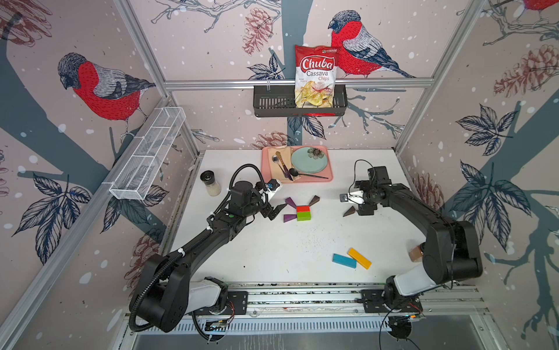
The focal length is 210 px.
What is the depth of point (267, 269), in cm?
82.2
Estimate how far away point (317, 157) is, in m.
1.18
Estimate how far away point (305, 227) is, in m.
0.93
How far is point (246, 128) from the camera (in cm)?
117.7
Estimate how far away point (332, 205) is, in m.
1.00
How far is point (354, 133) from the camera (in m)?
1.20
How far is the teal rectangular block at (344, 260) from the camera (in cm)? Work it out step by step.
Opposite edges: (332, 257), (355, 263)
Real size ≈ 9.0 cm
Apparent size = √((355 - 332)² + (263 - 257)²) = 24 px
Depth = focal length · real size / apparent size = 210 · 9.0 / 24 = 78.8 cm
